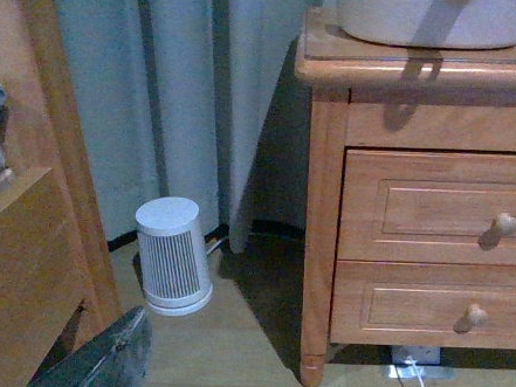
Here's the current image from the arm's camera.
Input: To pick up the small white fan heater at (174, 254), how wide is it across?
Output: ~12 cm
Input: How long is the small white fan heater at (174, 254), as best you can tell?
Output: ~22 cm
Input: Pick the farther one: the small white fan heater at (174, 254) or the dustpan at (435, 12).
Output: the small white fan heater
